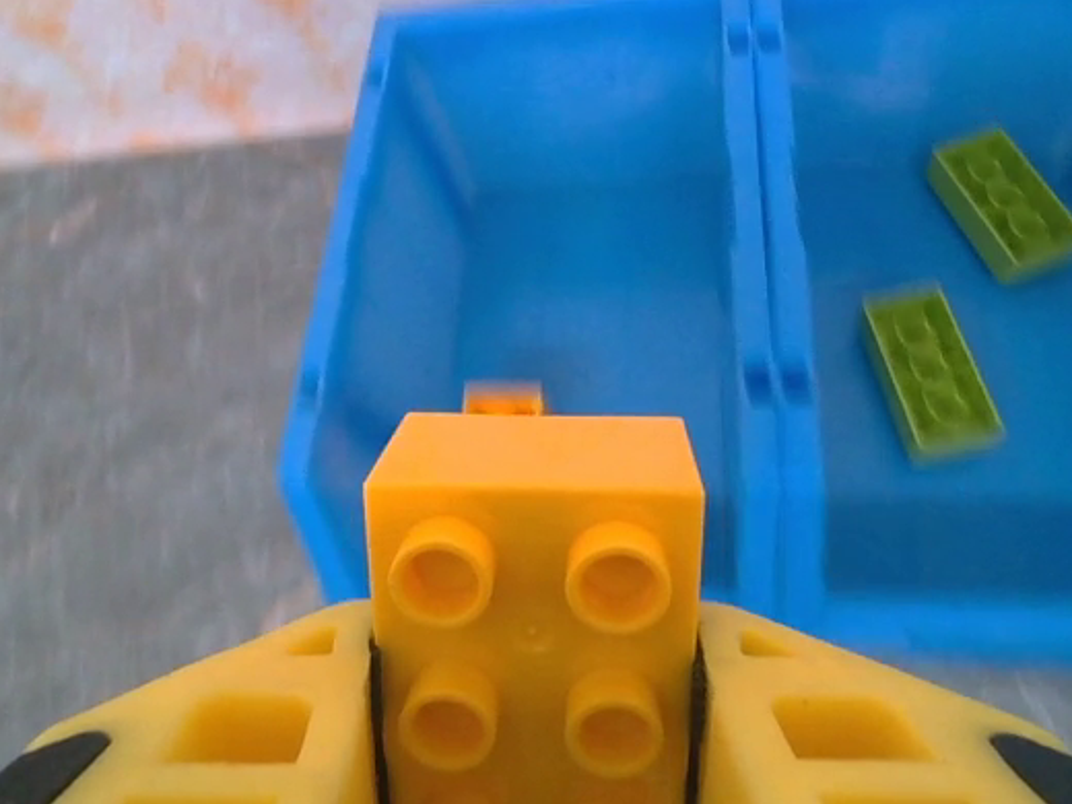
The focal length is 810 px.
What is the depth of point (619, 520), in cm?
7.3
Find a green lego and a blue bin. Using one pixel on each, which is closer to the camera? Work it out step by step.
Green lego: at (1011, 215), depth: about 33.7 cm
Blue bin: at (633, 201), depth: about 40.1 cm
Compare the depths: 33.7 < 40.1
Closer: green lego
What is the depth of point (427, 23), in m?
0.33
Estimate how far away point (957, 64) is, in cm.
32.4
